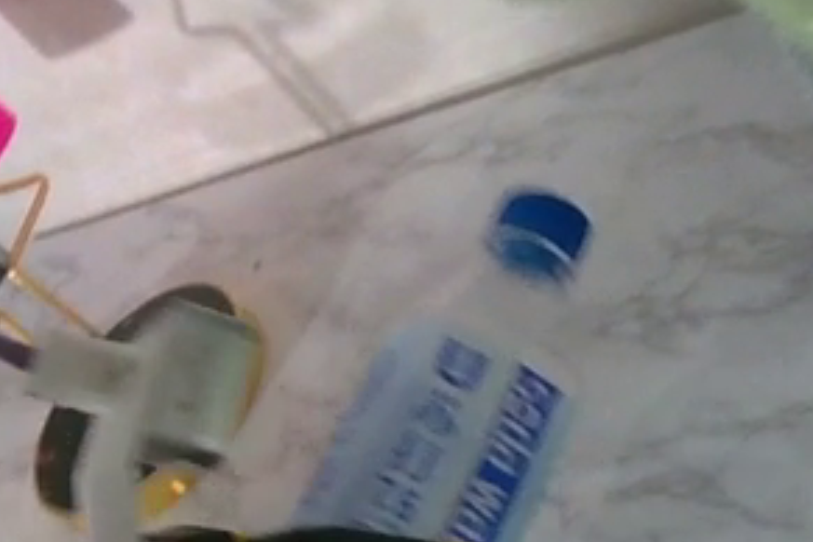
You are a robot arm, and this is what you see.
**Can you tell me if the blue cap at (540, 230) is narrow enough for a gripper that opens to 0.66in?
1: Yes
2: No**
2

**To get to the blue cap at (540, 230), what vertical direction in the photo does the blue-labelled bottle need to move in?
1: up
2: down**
1

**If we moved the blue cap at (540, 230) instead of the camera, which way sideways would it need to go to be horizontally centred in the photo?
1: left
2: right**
1

